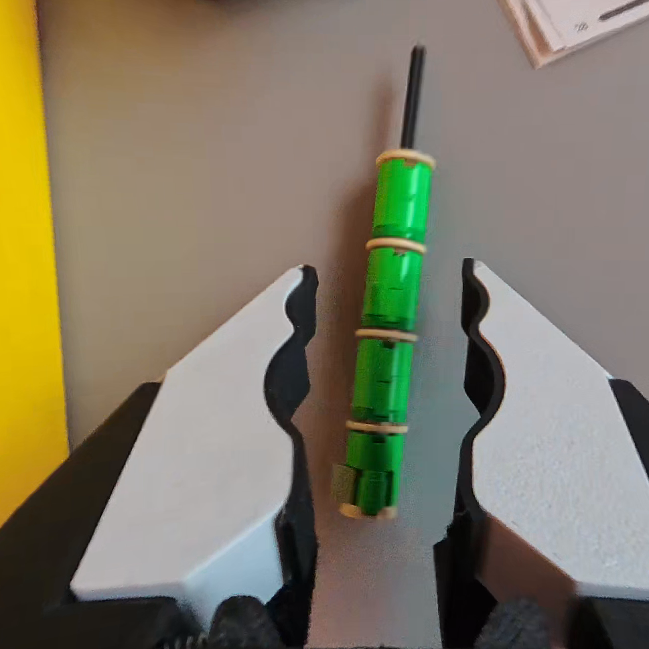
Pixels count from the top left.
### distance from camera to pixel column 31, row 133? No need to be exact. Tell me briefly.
Its depth is about 20 cm.

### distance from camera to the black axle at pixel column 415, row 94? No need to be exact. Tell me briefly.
Its depth is about 16 cm.

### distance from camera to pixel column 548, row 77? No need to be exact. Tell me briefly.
Its depth is about 16 cm.

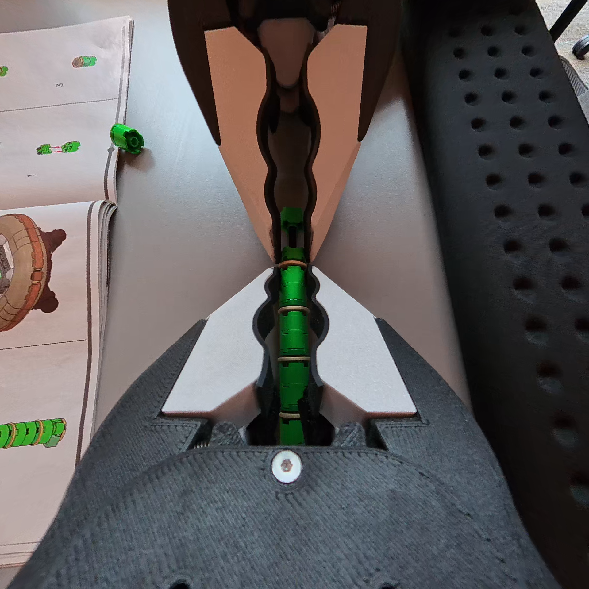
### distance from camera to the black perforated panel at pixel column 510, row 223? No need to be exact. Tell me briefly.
Its depth is about 14 cm.

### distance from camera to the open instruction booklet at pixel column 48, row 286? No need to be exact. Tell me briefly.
Its depth is about 15 cm.

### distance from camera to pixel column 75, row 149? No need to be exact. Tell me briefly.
Its depth is about 18 cm.

